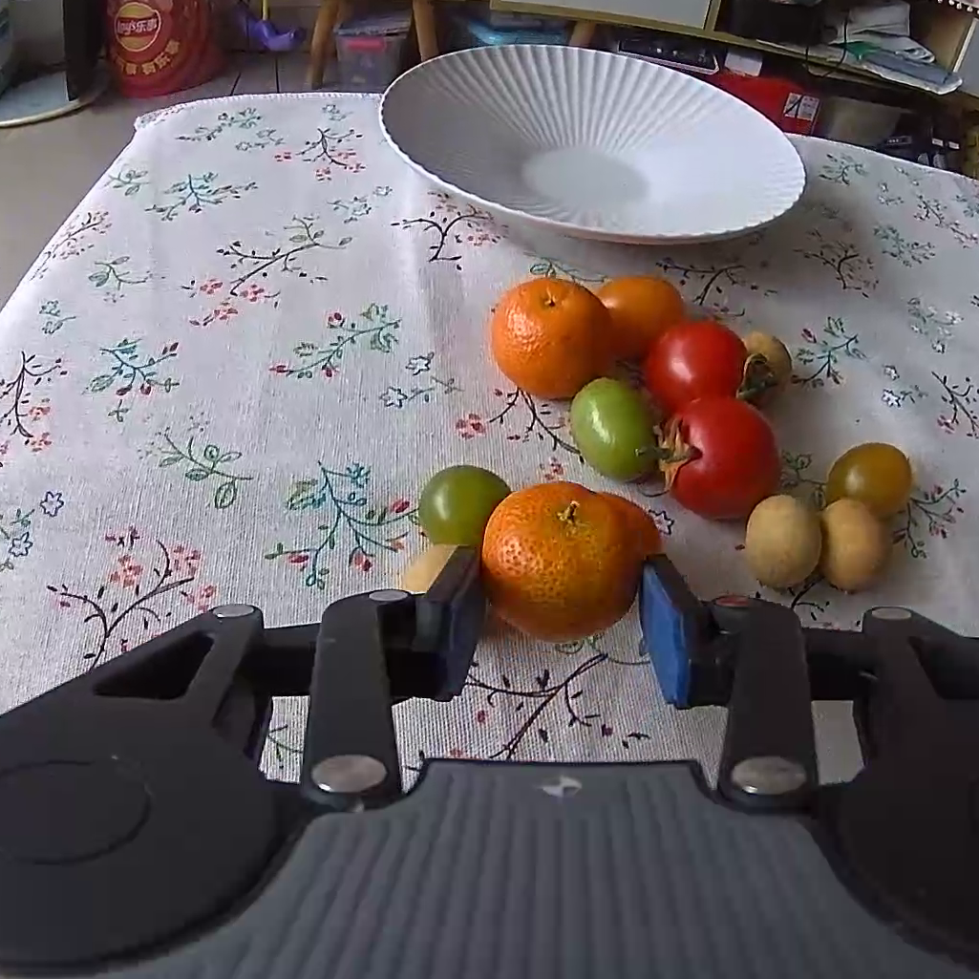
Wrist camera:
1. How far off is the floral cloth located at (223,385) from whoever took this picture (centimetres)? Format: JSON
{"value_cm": 23.2}
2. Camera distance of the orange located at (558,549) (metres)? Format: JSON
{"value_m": 0.141}
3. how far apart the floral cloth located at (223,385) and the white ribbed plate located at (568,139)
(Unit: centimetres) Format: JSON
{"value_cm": 23.2}
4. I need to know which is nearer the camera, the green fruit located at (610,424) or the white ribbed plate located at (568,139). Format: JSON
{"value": "green fruit"}
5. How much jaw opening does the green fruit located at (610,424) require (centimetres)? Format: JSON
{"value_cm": 2.6}
